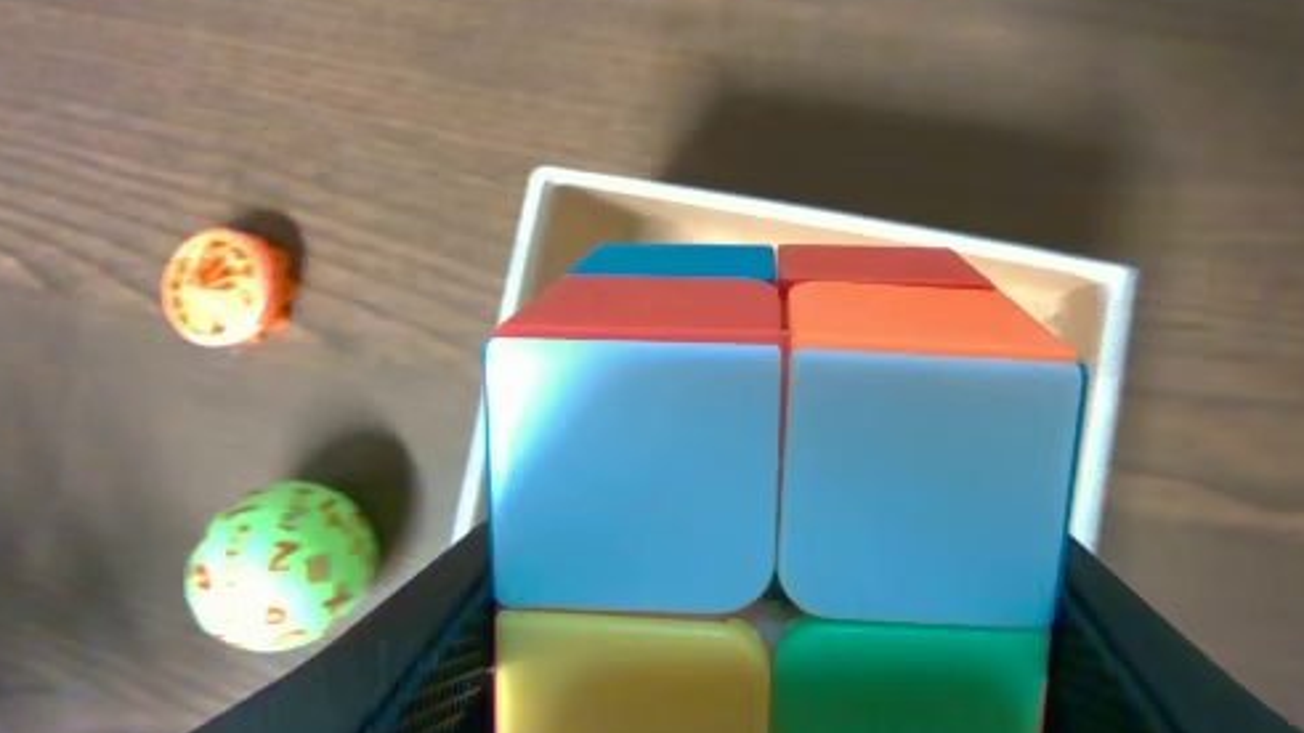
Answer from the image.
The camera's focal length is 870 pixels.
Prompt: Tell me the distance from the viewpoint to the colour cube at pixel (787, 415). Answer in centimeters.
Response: ~7.2 cm.

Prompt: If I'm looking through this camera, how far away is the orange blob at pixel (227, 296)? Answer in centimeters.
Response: ~38.2 cm.

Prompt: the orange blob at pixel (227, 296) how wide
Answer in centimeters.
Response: ~5.5 cm.

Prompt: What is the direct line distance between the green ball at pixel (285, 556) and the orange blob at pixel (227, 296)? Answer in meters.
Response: ~0.125 m.

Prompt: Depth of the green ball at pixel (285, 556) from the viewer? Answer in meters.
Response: ~0.329 m.

